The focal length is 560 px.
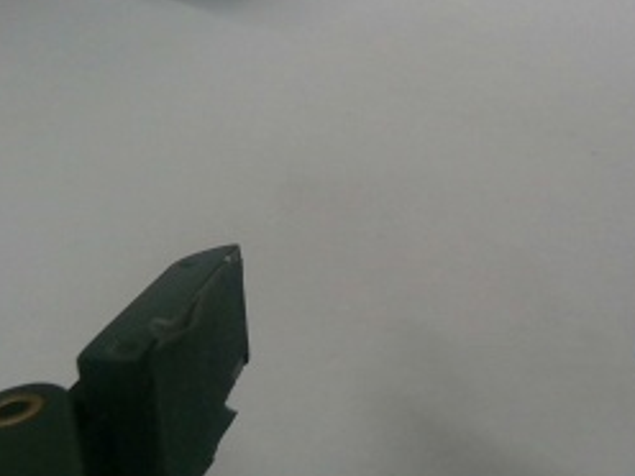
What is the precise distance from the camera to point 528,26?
0.792 feet

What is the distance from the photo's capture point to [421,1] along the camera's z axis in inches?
9.93

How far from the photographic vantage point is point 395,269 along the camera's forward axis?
0.17 m

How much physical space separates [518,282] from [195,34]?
163 millimetres

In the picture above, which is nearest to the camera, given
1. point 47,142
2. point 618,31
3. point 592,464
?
point 592,464

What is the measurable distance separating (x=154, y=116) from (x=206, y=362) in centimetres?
14.3

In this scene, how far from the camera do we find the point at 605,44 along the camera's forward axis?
0.23 meters

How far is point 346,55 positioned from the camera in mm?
228

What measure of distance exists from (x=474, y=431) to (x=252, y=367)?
0.06 metres

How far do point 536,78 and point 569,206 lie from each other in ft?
0.23

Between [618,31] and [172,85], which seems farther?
[618,31]

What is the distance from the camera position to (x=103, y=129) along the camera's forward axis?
0.20 m

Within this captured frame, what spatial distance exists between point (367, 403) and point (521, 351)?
0.149 ft

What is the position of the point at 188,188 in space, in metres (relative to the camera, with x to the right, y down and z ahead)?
(-0.040, -0.016, 0.186)

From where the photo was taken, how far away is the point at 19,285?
0.17 meters

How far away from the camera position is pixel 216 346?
8.7 centimetres

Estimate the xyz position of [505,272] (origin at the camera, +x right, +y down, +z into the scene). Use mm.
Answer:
(58, 11, 164)

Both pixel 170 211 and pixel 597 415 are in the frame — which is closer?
pixel 597 415

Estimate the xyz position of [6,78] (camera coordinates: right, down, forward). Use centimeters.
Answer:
(-11.0, -5.8, 21.8)

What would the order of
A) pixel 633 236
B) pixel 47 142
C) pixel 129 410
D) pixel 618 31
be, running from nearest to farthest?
1. pixel 129 410
2. pixel 633 236
3. pixel 47 142
4. pixel 618 31

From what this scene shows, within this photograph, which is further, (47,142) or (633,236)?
(47,142)

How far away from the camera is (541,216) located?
17.7 centimetres
